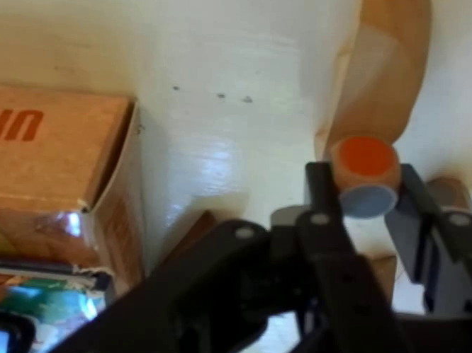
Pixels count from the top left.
How wide does the small wooden die measure?
(A) 1.9cm (B) 3.6cm (C) 6.7cm
(A) 1.9cm
How far is the small wooden die at x=367, y=156 to the curved wooden block at x=390, y=49?
(A) 3.2cm (B) 1.8cm
(A) 3.2cm
